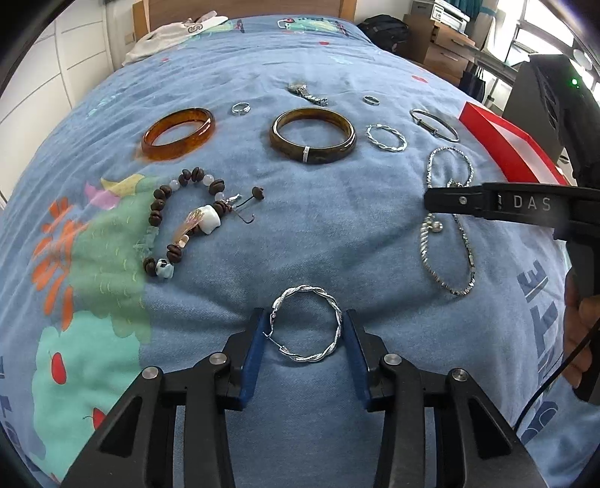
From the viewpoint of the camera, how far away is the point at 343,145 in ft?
0.542

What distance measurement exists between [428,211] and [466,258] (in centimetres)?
4.3

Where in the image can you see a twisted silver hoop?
(308, 325)

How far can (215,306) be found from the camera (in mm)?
107

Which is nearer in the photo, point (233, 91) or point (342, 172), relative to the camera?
point (342, 172)

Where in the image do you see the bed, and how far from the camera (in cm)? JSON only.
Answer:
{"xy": [338, 233], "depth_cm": 13.3}

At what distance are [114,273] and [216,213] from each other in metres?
0.077

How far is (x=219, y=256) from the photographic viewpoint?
0.121 meters

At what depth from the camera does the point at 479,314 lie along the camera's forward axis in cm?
11.1

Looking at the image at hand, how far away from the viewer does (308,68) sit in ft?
0.928

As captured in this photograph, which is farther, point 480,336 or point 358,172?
point 358,172

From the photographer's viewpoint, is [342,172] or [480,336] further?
[342,172]

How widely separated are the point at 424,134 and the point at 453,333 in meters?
0.202

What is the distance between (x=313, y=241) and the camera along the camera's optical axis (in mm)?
129

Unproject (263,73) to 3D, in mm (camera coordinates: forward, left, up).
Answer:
(259, 61, 270)

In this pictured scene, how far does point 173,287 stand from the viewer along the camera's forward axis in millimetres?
110

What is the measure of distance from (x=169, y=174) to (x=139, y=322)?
4.27 inches

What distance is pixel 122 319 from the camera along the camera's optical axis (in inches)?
3.75

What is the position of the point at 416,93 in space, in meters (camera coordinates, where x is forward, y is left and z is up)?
(0.287, -0.189, 0.276)
